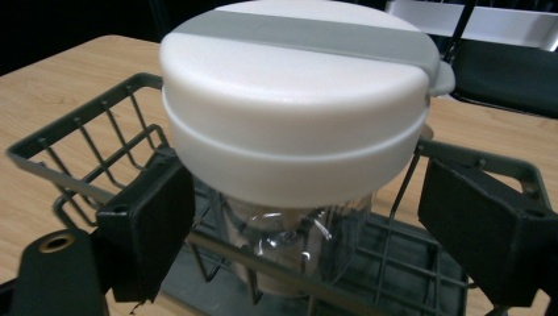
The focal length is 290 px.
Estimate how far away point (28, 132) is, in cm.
31.4
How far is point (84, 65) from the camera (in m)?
0.437
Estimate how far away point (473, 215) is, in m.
0.072
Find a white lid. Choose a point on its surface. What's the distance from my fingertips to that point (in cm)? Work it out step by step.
Where the fingertips would meet: pixel (300, 179), depth ≈ 11.2 cm
White lid: pixel (296, 116), depth ≈ 5.8 cm
Ahead = object depth − fingertip depth = 5.8 − 11.2 = -5.4 cm
Right of the fingertips ≈ -0.5 cm
Down from the fingertips ≈ -1.7 cm
Distance = √(ahead² + right² + down²) = √((-5.4)² + (-0.5)² + (-1.7)²) = 5.7 cm
